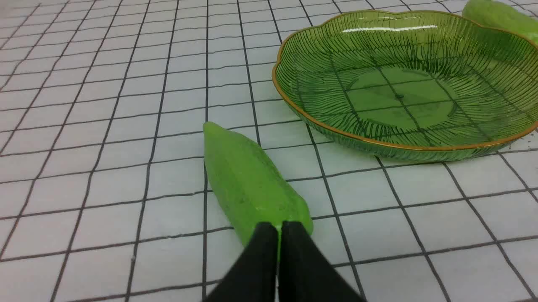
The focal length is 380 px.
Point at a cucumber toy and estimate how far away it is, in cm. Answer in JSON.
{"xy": [258, 198], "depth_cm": 23.1}
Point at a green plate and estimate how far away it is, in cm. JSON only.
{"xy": [410, 83], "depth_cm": 39.9}
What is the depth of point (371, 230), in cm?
26.5
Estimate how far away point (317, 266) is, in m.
0.087
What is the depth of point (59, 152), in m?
0.346
